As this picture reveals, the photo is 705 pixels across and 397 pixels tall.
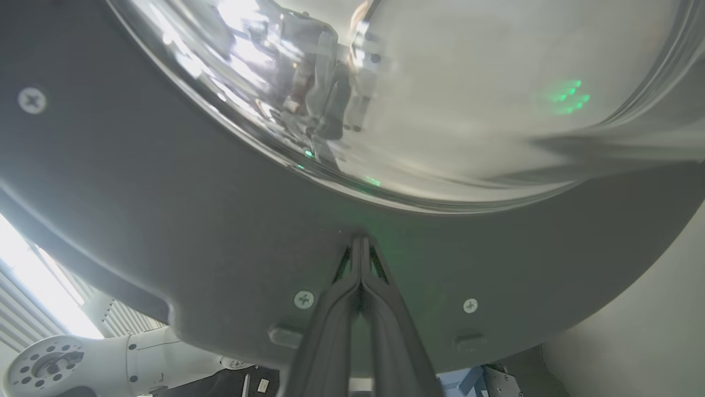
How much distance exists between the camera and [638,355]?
344mm

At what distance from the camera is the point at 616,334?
14.66 inches

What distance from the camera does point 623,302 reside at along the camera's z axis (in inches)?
14.78
